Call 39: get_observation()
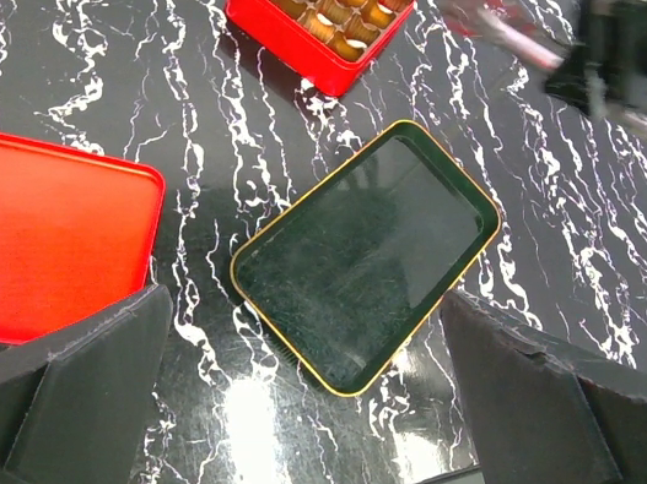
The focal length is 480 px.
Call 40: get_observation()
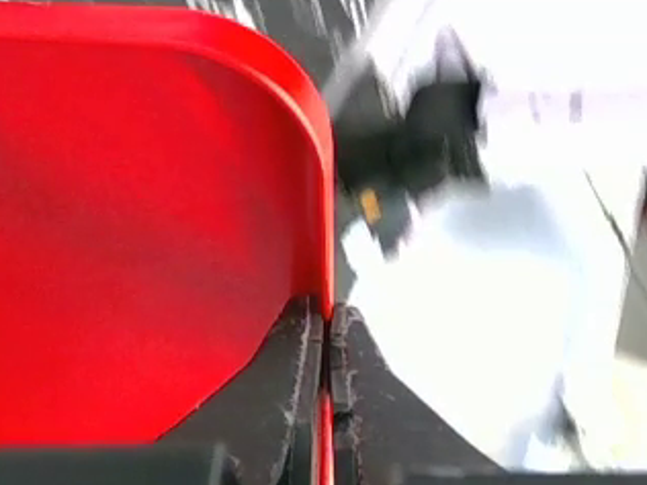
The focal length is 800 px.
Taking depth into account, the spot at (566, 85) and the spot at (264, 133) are 43.9 cm apart.
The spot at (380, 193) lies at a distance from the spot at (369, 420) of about 55.7 cm.
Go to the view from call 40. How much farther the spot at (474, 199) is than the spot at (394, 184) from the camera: 21.6 cm.
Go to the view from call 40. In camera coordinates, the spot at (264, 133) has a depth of 12.7 cm.
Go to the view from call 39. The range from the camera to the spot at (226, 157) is 51.5 cm.
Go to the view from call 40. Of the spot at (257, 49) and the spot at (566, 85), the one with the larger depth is the spot at (566, 85).
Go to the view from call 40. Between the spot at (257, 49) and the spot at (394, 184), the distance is 51.3 cm.
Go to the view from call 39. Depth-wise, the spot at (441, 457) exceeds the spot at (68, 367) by 40.4 cm.
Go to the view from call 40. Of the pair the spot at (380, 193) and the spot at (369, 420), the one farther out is the spot at (380, 193).
